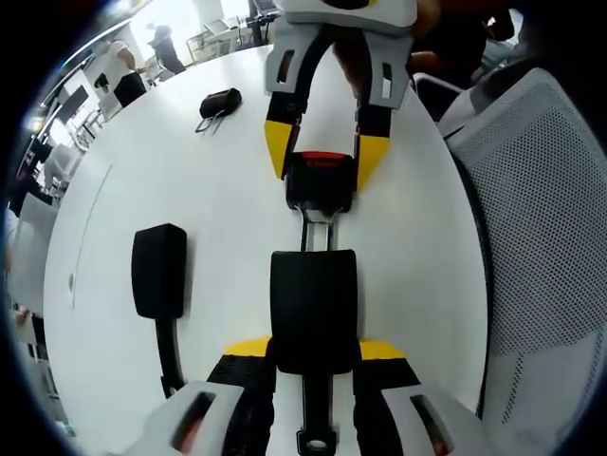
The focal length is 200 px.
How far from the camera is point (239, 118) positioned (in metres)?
0.204

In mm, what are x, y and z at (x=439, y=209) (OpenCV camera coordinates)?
(113, -29, 152)

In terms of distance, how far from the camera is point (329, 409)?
0.332ft

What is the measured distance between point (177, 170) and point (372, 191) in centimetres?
21.1

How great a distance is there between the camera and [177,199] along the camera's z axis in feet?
0.556

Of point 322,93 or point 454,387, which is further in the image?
point 322,93

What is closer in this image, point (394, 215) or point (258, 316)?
point (258, 316)

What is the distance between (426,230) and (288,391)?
16.4 cm

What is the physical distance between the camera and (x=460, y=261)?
13.7 centimetres

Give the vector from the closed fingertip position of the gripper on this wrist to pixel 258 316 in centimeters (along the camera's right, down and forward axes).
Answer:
(-4.2, -0.6, 1.6)

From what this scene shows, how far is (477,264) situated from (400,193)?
97mm

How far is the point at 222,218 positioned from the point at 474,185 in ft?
0.852

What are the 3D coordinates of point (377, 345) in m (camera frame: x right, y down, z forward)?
(0.033, 0.053, 0.090)

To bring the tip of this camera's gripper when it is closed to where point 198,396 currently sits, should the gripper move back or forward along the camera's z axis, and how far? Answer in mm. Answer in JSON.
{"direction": "back", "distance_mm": 69}

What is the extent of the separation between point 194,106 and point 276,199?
0.856 feet

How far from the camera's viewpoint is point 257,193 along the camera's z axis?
164 mm

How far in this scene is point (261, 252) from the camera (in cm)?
14.7

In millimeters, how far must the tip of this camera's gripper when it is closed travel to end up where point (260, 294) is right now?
51

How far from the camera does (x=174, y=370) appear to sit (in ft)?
0.369

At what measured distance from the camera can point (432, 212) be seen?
152 mm

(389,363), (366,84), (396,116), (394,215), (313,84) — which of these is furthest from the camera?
(313,84)

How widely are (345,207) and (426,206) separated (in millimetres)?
76

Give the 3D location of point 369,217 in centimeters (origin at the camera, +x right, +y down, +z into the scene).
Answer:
(4.4, -2.0, 15.2)

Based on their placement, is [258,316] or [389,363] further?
[258,316]

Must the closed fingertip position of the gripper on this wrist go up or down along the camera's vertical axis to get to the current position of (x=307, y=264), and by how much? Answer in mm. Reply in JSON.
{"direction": "up", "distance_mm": 46}

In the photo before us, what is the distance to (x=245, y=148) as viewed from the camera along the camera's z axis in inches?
7.23

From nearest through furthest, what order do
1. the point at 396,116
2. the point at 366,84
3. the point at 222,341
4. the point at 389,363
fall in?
the point at 389,363, the point at 366,84, the point at 222,341, the point at 396,116
